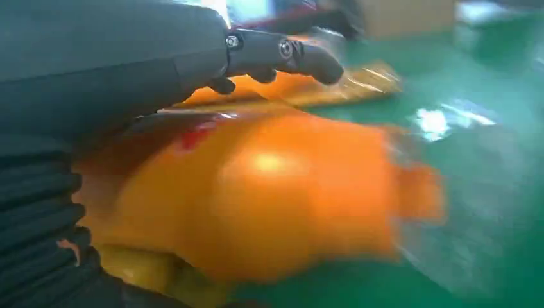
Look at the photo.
Prompt: Tell me if the spot at pixel 370,25 is nearer to the camera than 0.29 metres.
A) Yes
B) No
Response: B

